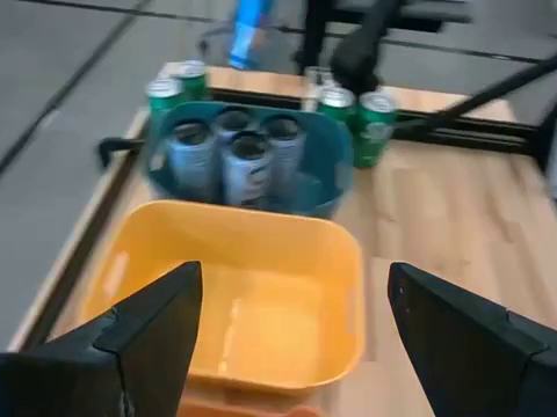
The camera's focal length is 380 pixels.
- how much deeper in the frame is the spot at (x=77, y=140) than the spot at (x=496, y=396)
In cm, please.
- Approximately 180.5 cm.
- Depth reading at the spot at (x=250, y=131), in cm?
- Approximately 47.9 cm.
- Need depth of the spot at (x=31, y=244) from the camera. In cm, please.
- Approximately 146.8 cm.
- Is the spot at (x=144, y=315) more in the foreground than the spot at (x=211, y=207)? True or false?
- True.
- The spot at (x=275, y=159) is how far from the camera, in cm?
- Approximately 48.9 cm.
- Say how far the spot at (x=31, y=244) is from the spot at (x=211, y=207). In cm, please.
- Approximately 138.6 cm.
